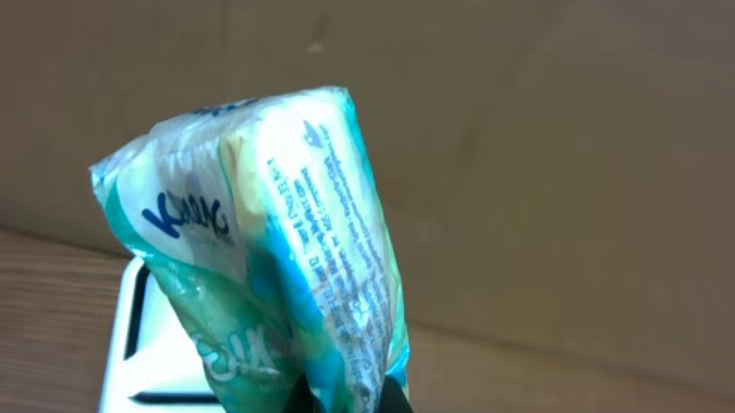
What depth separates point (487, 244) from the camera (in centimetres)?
33.8

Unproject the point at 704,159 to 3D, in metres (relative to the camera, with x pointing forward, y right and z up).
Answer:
(0.272, 0.186, 0.026)

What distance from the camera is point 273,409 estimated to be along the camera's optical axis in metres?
0.094

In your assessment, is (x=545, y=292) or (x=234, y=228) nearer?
(x=234, y=228)

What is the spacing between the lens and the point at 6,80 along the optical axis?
276mm

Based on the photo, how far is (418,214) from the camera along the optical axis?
32.3cm

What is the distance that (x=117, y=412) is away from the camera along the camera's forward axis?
241 millimetres

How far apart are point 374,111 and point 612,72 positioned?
0.120 metres

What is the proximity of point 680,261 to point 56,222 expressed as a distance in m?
0.453

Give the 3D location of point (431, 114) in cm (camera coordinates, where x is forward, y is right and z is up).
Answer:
(26.7, 3.5, 5.0)

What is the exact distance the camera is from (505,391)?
1.278 feet

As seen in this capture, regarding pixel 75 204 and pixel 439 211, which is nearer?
pixel 439 211

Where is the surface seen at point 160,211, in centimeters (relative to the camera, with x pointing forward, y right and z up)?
(8.0, -3.4, -0.1)

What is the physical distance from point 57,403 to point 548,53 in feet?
1.127

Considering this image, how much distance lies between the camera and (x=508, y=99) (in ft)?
0.841

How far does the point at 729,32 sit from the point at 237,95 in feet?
0.786

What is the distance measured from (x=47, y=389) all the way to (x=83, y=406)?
25 millimetres

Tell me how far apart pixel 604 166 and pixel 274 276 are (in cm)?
26.0

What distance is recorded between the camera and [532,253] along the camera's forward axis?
0.340 metres

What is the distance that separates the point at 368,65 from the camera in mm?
249

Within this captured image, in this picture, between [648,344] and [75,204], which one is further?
[648,344]

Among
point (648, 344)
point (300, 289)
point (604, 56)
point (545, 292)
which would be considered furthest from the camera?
point (648, 344)

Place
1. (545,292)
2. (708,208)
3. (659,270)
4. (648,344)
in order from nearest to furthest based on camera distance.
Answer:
(708,208), (659,270), (545,292), (648,344)
